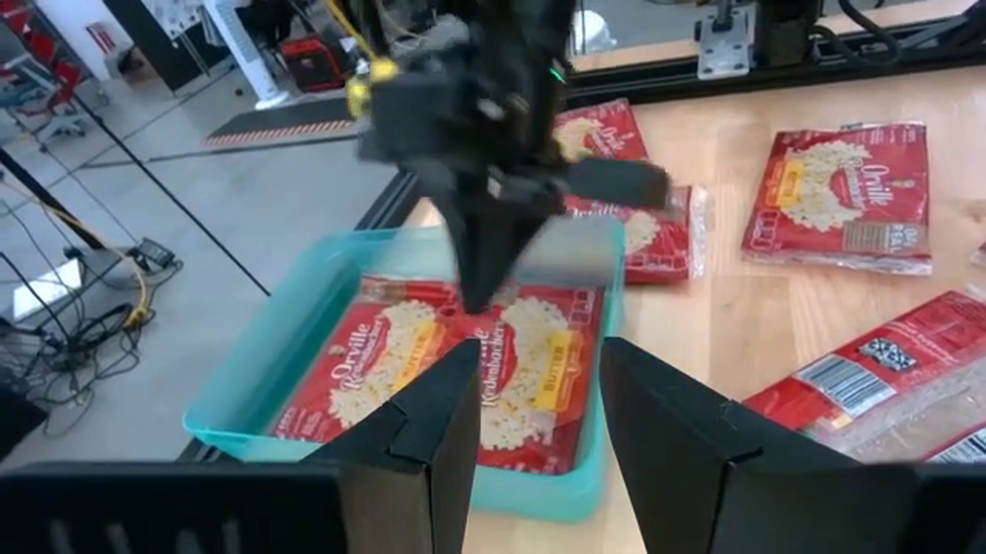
(1) Determine the axial distance between the fingertips and the teal-green basket located at (253,362). In inches, please.
Solution: 8.4 inches
(2) lateral delta fingertips to the teal-green basket located at (253,362)
In inches, please.
Solution: left 7.2 inches
